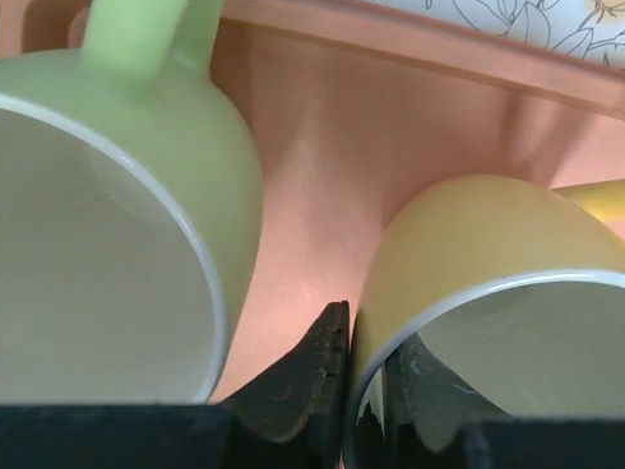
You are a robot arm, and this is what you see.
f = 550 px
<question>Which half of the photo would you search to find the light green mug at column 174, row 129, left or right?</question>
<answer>left</answer>
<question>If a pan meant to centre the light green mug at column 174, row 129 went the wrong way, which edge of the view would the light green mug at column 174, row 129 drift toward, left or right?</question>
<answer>left</answer>
